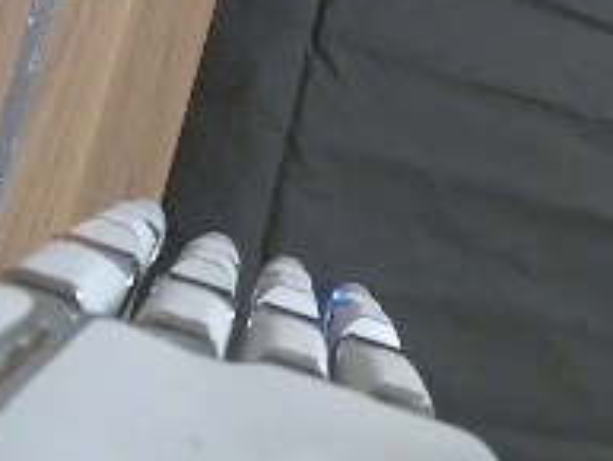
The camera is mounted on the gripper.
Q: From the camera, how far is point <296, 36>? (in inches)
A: The camera is 23.9 inches from point <296, 36>.
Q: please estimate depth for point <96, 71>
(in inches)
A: About 13.1 inches from the camera.
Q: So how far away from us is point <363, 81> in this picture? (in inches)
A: I'd say 24.3 inches.
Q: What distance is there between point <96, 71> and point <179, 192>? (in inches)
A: The distance is about 10.4 inches.
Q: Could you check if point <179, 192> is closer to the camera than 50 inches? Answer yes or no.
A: Yes.
